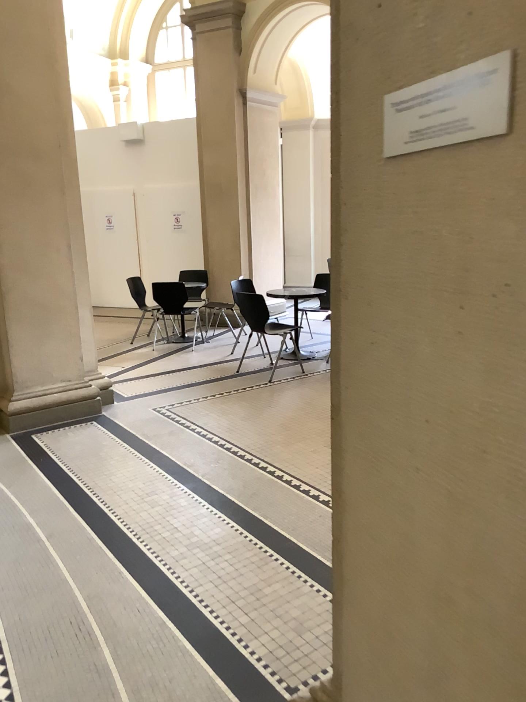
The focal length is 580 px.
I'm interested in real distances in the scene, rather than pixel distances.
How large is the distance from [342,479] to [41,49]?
4.14 meters

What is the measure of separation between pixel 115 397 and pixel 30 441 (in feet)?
3.24

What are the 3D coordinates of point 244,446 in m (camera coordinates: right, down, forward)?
(-0.14, 0.65, 3.87)

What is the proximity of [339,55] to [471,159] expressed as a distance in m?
0.45

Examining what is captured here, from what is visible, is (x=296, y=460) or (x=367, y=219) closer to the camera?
(x=367, y=219)

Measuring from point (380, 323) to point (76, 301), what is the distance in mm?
3981

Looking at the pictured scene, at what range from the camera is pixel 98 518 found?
9.69ft

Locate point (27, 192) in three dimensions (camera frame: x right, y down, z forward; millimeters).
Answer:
(-1695, -1123, 4160)

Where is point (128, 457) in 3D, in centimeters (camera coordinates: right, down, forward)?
(-87, 70, 374)

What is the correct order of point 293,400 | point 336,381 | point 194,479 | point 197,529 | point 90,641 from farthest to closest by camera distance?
1. point 293,400
2. point 194,479
3. point 197,529
4. point 90,641
5. point 336,381

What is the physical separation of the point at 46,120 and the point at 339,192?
3741 millimetres

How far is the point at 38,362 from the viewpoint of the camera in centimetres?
440

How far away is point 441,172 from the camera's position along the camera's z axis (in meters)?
0.74

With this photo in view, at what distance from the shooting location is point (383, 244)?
882 mm

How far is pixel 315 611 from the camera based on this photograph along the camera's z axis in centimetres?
221

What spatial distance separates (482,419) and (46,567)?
2.37 m

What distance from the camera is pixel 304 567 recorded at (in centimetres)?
248

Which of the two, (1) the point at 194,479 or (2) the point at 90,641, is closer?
(2) the point at 90,641

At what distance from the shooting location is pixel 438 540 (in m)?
0.83

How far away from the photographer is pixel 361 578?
1.07 meters

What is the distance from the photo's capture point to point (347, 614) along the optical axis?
3.85ft

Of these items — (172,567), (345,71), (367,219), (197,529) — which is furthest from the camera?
(197,529)

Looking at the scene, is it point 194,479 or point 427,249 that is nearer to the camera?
point 427,249
